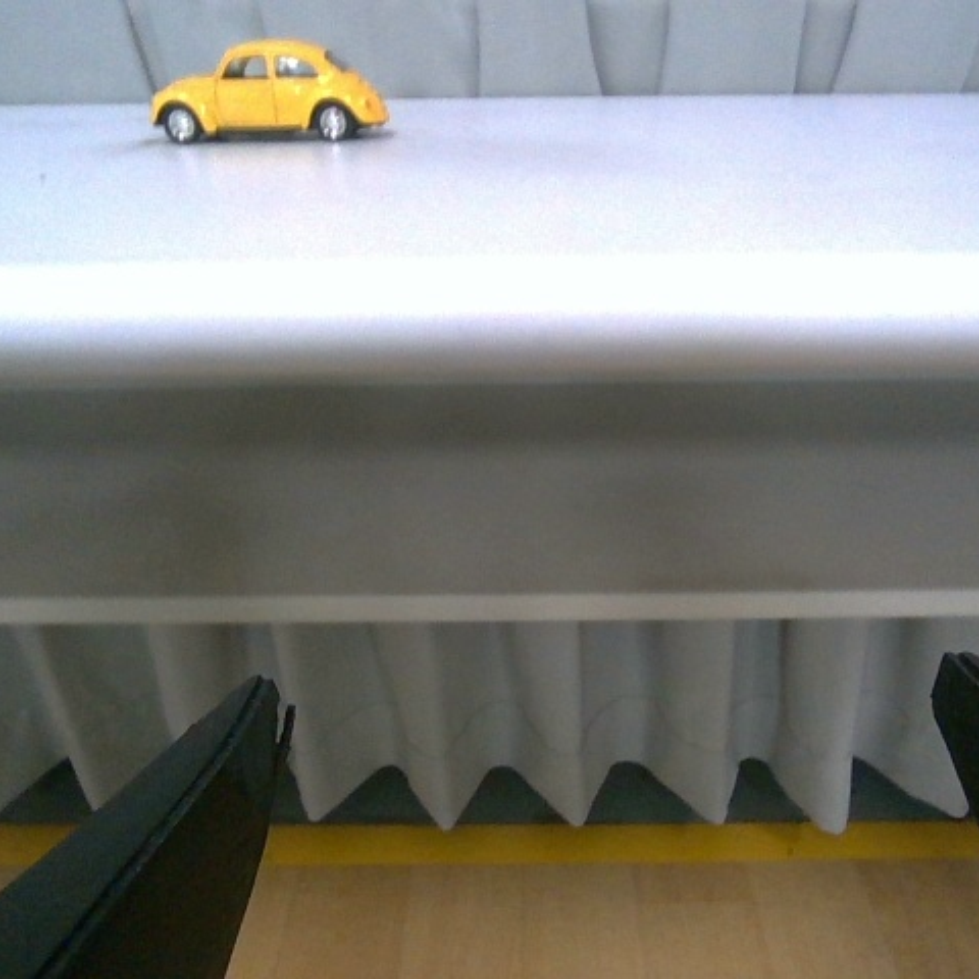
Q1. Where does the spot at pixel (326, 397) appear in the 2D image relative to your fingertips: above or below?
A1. Above.

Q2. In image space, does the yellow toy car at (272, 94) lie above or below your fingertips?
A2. Above.

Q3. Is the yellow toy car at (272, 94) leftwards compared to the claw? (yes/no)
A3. Yes.

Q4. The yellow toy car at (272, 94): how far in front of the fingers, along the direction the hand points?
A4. Approx. 14.7 inches.

